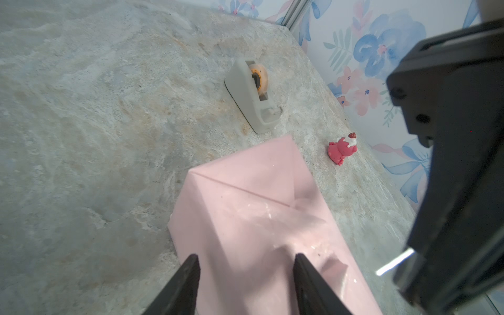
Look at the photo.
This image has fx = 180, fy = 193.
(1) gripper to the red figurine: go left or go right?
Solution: right
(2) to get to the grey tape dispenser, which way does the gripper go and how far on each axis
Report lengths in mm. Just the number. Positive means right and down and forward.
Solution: (9, -46, 240)
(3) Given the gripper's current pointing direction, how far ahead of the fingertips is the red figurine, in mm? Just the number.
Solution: 267
